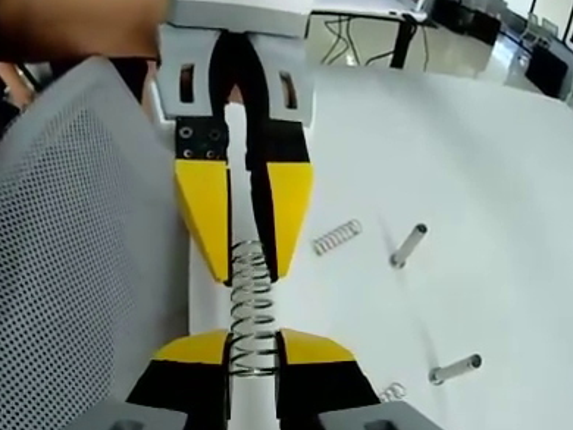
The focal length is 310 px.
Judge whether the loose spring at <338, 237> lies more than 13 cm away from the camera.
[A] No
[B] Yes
[B] Yes
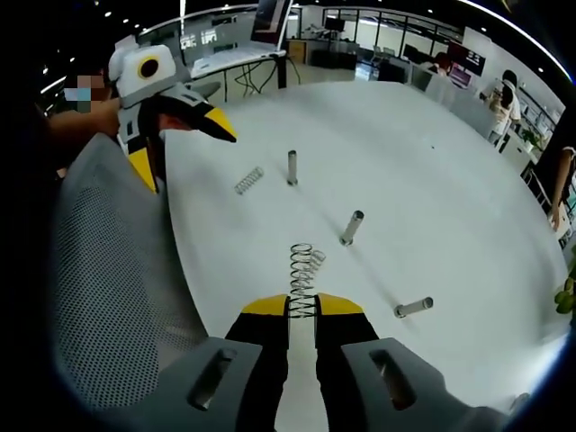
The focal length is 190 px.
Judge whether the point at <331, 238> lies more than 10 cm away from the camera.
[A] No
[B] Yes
[B] Yes
